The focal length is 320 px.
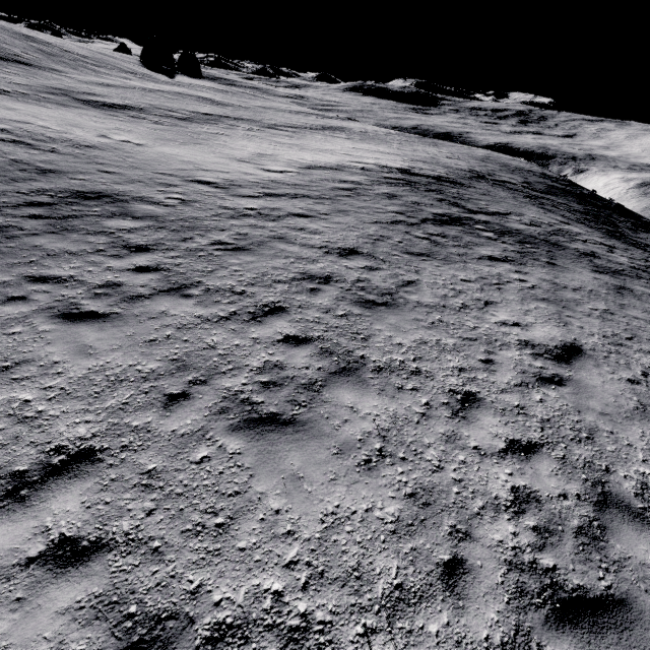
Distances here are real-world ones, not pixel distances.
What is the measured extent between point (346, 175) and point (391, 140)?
22.2m

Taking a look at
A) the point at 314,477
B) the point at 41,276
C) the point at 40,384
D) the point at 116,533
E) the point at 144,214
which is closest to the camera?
the point at 116,533

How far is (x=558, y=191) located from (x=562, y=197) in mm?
2296

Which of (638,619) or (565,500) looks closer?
(638,619)

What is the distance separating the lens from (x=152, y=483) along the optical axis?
3801 millimetres

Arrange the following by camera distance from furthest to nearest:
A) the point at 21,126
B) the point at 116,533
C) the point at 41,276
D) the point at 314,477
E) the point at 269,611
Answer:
the point at 21,126, the point at 41,276, the point at 314,477, the point at 116,533, the point at 269,611

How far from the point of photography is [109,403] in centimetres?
456

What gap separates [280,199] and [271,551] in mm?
12423

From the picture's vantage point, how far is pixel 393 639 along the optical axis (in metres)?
3.02

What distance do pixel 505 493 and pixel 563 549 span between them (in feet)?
2.53

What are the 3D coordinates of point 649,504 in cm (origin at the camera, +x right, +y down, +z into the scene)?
(457, 253, 458)

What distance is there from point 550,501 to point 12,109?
2841cm

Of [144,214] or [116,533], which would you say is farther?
[144,214]

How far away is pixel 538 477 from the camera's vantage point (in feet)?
15.2

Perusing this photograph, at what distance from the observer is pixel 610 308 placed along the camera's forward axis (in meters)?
10.4

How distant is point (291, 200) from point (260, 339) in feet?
29.7

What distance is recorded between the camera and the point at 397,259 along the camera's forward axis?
10.2m

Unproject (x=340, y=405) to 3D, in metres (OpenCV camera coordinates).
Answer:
(0.25, 1.28, 5.14)

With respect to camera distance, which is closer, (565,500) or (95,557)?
(95,557)

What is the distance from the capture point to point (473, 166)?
101ft

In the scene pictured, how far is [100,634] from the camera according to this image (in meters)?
2.78

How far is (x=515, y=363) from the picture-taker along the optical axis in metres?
6.79

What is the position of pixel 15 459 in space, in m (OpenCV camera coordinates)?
(-3.61, 1.57, 3.79)
